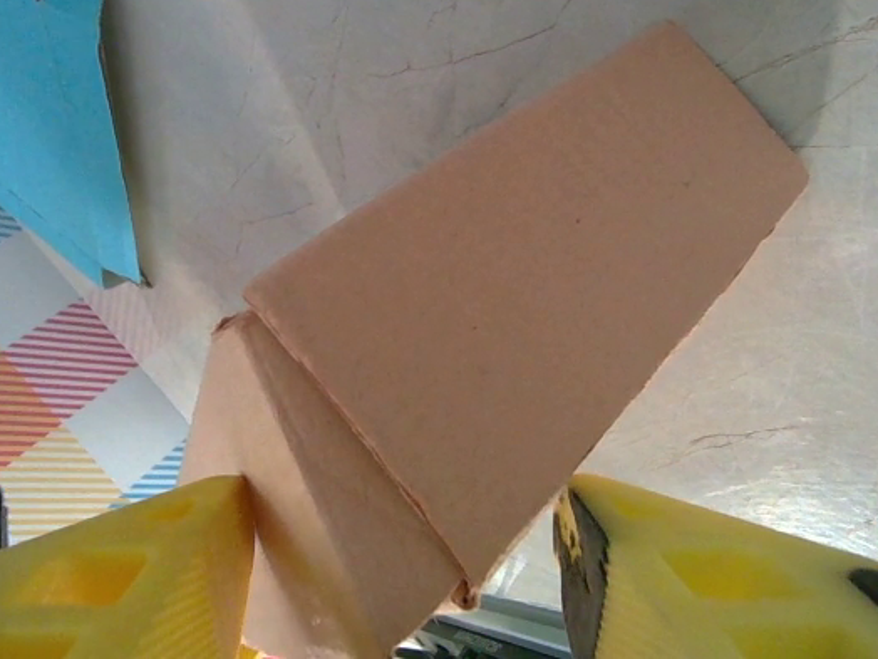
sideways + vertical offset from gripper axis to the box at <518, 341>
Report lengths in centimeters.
right: 1.5 cm; up: 2.6 cm
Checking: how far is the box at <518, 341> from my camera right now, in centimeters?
8.4 cm
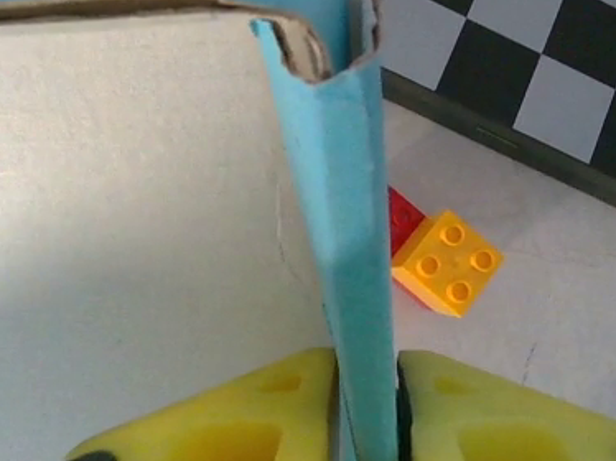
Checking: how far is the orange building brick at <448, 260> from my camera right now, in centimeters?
26.3 cm
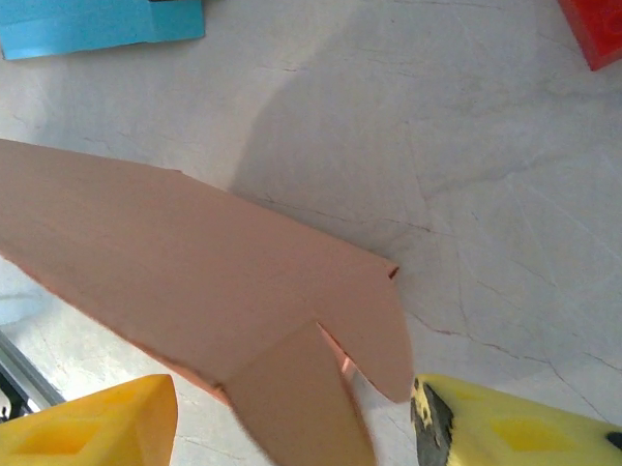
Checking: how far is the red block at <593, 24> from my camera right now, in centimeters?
16.0 cm
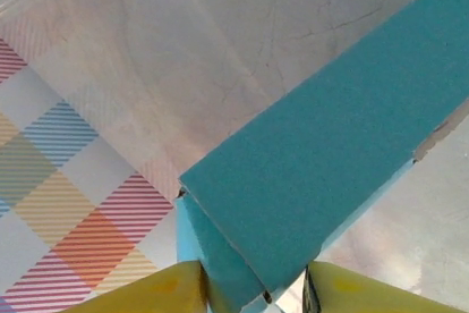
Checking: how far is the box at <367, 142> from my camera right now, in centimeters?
9.5 cm
